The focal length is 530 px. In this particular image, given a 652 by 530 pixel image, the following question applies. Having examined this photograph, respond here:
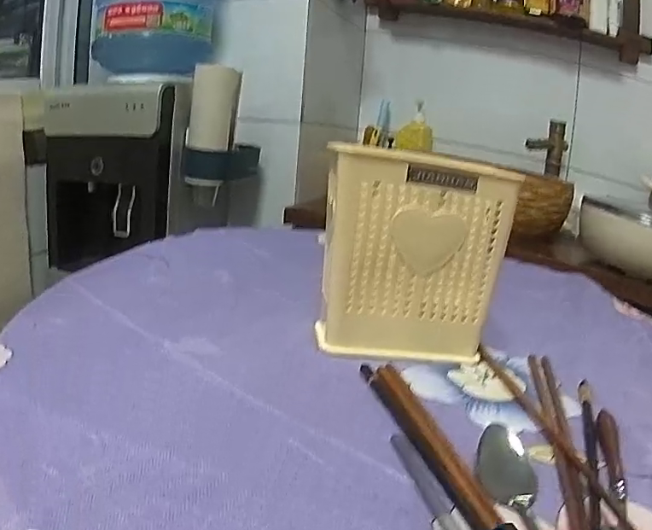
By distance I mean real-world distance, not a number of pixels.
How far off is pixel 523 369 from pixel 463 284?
0.302ft

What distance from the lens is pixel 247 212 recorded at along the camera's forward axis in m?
1.20

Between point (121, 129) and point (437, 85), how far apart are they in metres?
0.85

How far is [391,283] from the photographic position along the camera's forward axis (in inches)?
15.08

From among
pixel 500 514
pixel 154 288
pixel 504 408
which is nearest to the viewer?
pixel 500 514

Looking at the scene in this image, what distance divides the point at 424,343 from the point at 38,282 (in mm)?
989

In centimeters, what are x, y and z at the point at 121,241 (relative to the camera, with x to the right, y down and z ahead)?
(-41.2, -6.0, 101.5)

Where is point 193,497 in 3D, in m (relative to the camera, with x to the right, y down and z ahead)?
(-0.061, 0.106, 0.217)

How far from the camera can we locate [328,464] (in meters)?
0.26

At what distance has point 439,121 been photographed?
139.0 centimetres

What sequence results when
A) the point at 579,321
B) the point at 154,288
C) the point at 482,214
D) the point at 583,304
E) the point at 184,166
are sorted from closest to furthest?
the point at 482,214, the point at 154,288, the point at 579,321, the point at 583,304, the point at 184,166

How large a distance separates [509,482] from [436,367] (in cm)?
14.8

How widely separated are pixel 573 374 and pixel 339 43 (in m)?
1.06

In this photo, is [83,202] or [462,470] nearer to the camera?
[462,470]

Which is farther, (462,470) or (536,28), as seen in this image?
(536,28)

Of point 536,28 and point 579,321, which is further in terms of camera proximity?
point 536,28

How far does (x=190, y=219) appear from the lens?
1035mm

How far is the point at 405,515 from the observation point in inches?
8.82

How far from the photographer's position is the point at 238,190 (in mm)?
1192

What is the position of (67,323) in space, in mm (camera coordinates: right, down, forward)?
(-211, 42, 391)

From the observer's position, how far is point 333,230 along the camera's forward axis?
14.77 inches

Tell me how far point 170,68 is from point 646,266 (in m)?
1.01

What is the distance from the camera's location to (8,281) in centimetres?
98.4
